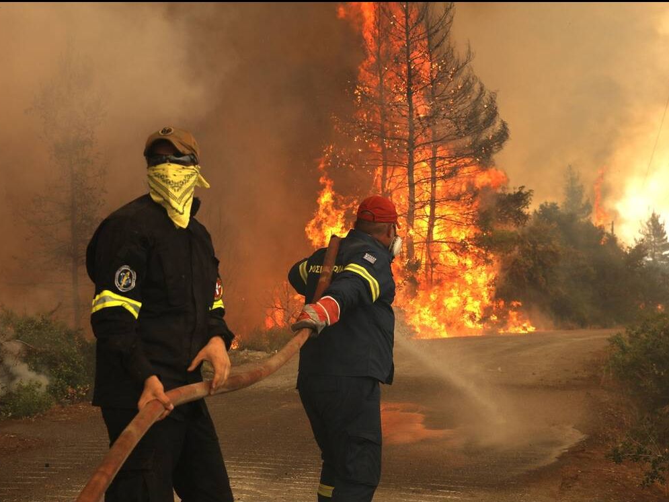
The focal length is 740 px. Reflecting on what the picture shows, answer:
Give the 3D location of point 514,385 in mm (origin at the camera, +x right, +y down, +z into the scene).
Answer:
(2497, 1867, 10390)

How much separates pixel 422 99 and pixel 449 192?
3.26 m

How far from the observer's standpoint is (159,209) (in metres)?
3.01

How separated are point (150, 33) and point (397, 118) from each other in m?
8.60

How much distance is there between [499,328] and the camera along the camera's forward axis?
27.8 metres

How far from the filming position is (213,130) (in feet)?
84.6

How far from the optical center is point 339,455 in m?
3.94

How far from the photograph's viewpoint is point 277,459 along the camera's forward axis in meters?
6.63

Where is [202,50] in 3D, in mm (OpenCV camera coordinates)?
(-4637, -7026, 25840)

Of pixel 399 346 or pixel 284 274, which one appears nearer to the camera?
pixel 399 346

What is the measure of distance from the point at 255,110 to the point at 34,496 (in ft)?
72.6

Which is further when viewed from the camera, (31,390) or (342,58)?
(342,58)

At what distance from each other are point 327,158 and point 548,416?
58.2 feet

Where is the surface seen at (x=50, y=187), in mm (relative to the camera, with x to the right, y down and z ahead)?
(-8055, -1800, 20795)

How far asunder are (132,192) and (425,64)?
10.4 meters

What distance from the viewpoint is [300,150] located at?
2590 centimetres

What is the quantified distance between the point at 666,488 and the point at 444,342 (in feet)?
35.4

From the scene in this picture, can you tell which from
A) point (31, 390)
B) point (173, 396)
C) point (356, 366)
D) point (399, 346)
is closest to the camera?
point (173, 396)

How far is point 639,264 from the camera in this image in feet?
116

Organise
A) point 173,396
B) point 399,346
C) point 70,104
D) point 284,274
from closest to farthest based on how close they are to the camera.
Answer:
point 173,396
point 399,346
point 70,104
point 284,274

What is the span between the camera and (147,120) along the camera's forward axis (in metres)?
23.3

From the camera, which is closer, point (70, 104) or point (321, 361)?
point (321, 361)

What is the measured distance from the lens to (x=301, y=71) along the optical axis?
2702 cm
